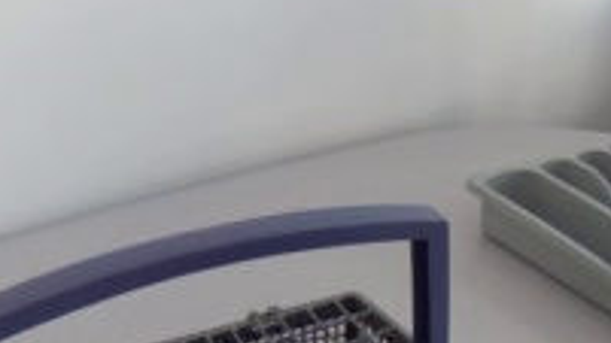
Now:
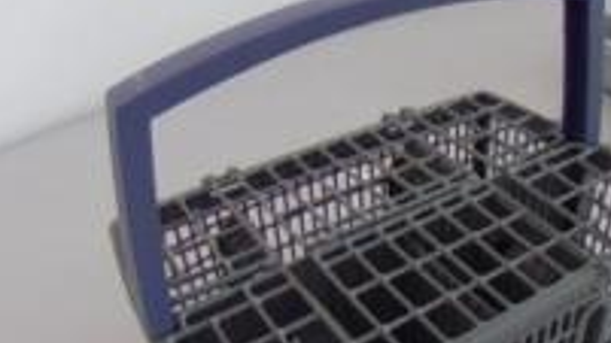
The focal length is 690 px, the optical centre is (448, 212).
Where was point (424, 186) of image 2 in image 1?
out of view
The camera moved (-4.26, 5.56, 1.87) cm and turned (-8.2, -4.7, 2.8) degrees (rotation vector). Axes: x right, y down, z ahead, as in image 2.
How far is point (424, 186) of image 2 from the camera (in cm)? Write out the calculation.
In image 1: out of view, so can't triangulate
Depth by eye ~ 29.9 cm
